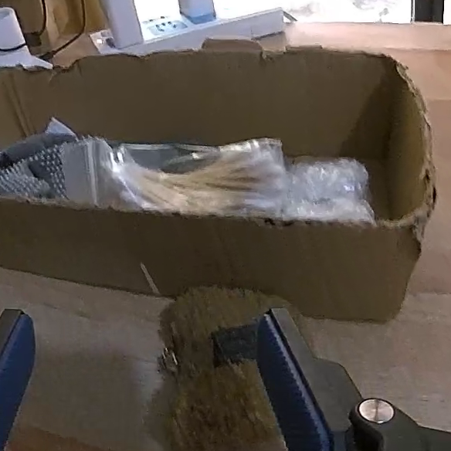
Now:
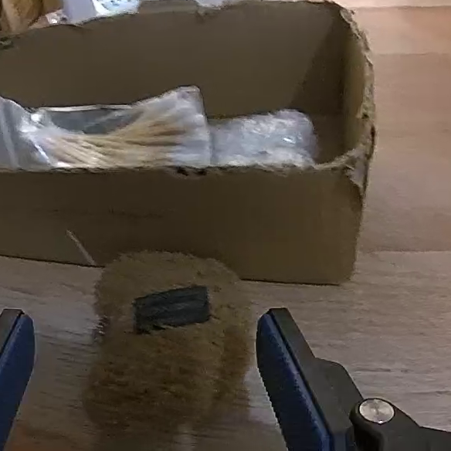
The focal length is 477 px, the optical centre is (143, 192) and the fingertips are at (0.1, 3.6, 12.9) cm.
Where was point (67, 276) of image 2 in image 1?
[132, 303]
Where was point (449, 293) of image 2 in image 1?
out of view
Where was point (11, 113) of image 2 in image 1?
[99, 151]
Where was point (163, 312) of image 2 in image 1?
[240, 347]
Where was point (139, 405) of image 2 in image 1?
[219, 431]
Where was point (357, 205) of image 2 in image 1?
[415, 256]
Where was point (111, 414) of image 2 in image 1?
[190, 439]
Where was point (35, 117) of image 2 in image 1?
[118, 155]
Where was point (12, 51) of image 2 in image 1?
[72, 76]
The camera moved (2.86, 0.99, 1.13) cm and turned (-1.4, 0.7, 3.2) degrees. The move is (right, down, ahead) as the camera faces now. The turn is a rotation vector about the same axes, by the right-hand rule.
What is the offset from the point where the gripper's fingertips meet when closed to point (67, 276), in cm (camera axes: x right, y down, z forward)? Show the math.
Match in image 1: (132, 303)
Lens distortion: small
With the camera's turn undone = (132, 303) rotated by (1.4, -0.7, -3.2) degrees = (132, 291)
Shift in x = 132 − 67 = 65 px
Pixels from centre = 132 − 143 = -11 px
Depth = (focal length × move right − pixels from centre × move ahead) ÷ shift = (477 × 2.86 − (-11) × 1.13) ÷ 65 = (1364.22 − (-12.43)) ÷ 65 = 1376.65 ÷ 65 = 21.2 cm
Right of the camera = (x − centre x) × depth ÷ focal length = (67 − 143) × 21.2 ÷ 477 = -3.4 cm
Down from the camera = (y − centre y) × depth ÷ focal length = (276 − 192) × 21.2 ÷ 477 = 3.7 cm
Offset = (right, down, depth) − fingertips = (-3.4, 3.7, 21.2) − (0.1, 3.6, 12.9) = (-3.5, 0.1, 8.3) cm
Is that point where the fingertips would close? no
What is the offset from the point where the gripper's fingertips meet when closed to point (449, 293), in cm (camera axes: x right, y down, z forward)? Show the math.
Match in image 1: out of view, so can't triangulate
Estimated depth ≈ 15.4 cm
Right of the camera ≈ 11.8 cm
Down from the camera ≈ 3.9 cm
Offset = (right, down, depth) − fingertips = (11.8, 3.9, 15.4) − (0.1, 3.6, 12.9) = (11.7, 0.3, 2.5) cm
Is that point where the fingertips would close? no
